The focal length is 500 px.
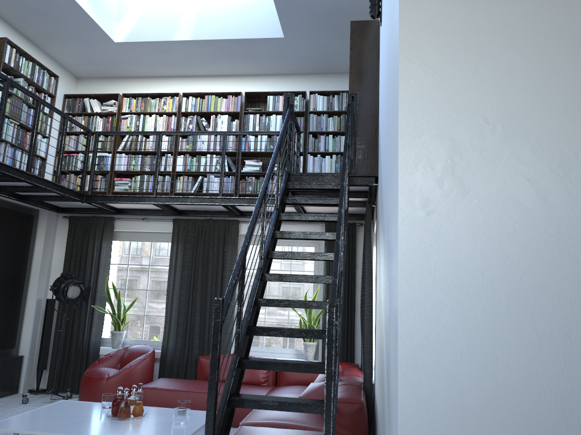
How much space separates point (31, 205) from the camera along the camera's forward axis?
21.8 feet

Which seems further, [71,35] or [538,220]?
[71,35]

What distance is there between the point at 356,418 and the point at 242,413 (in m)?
1.77

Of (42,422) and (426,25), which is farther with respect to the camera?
(42,422)

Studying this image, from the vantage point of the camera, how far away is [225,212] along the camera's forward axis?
6.88 meters

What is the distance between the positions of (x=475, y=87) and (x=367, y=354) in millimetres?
3289

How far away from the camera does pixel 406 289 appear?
1.96 m

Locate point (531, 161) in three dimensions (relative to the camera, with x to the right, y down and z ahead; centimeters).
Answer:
(96, -14, 200)

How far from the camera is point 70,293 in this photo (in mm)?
6235

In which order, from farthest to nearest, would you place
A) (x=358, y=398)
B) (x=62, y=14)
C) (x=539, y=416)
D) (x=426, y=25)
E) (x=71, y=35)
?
(x=71, y=35)
(x=62, y=14)
(x=358, y=398)
(x=426, y=25)
(x=539, y=416)

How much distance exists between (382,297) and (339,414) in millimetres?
1228

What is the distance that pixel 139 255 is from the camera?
281 inches

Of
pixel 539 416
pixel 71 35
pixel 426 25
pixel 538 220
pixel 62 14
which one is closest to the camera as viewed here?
pixel 539 416

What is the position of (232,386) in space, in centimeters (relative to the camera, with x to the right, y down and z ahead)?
(-32, 105, 281)

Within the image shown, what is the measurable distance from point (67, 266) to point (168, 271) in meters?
1.38

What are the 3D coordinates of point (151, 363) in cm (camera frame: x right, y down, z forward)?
(-168, 202, 609)

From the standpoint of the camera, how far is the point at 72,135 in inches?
284

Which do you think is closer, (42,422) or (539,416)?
(539,416)

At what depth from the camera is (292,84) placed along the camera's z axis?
7194 millimetres

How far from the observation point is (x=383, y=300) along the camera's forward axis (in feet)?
10.4

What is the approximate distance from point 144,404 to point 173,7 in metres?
4.83

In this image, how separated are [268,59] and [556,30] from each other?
5.04 meters

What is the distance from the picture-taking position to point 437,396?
187 cm
